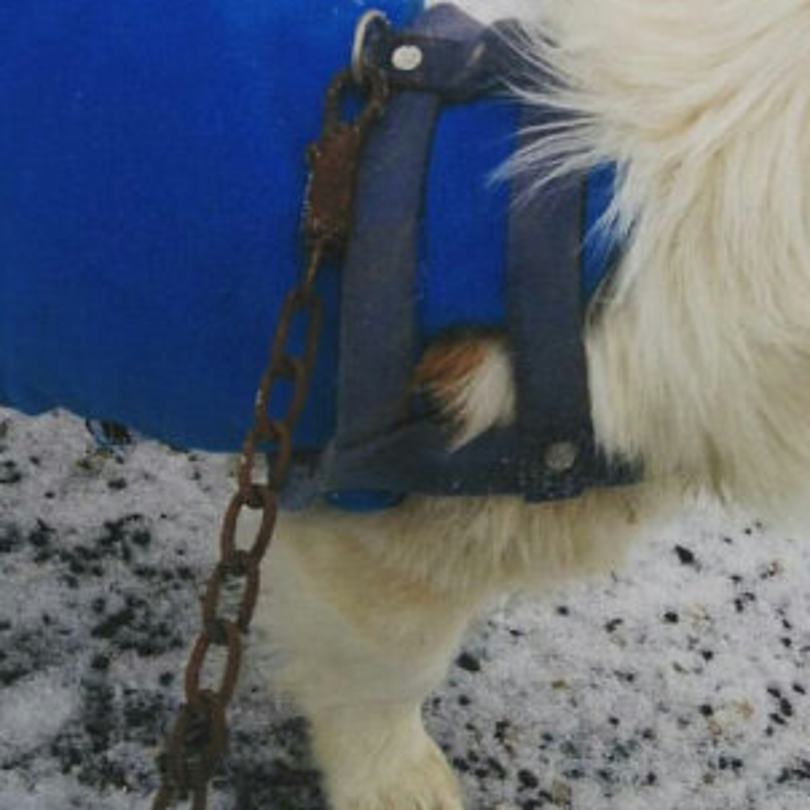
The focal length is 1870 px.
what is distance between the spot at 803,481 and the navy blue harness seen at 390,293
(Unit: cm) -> My estimate is 19.8 cm.
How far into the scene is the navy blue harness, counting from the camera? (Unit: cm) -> Estimated at 75.6 cm.
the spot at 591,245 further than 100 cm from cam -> no
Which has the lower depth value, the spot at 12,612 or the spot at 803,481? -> It's the spot at 803,481.
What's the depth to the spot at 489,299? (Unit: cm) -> 76.2 cm.
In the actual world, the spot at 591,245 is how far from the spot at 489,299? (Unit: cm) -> Close to 4.7 cm.
